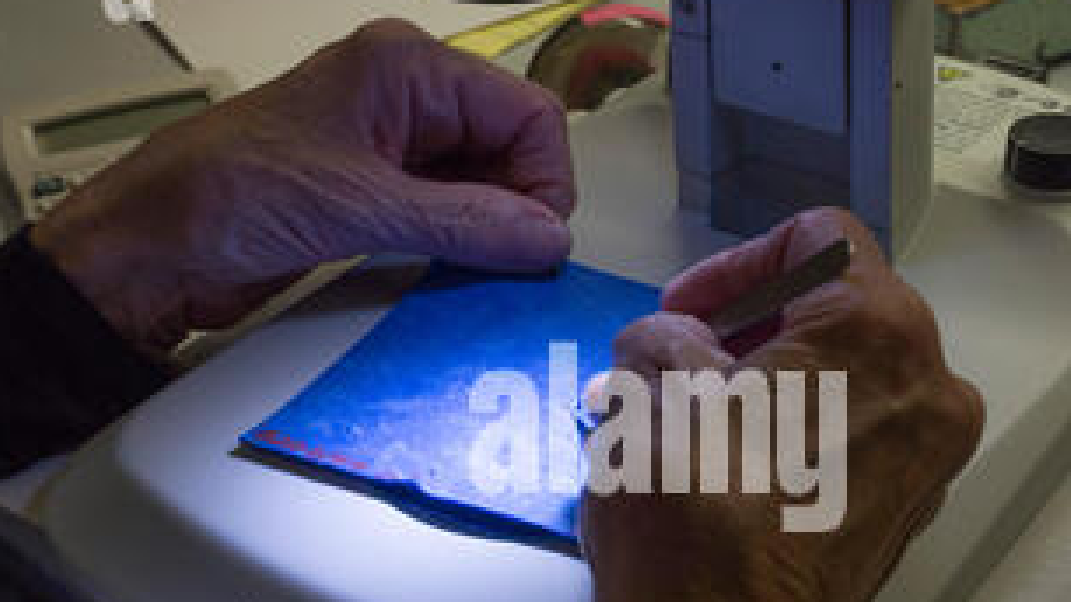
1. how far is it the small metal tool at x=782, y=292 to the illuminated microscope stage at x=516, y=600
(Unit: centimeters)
12.1
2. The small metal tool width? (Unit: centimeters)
0.8
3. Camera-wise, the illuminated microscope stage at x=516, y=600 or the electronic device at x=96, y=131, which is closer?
illuminated microscope stage
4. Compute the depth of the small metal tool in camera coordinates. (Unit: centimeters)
83.3
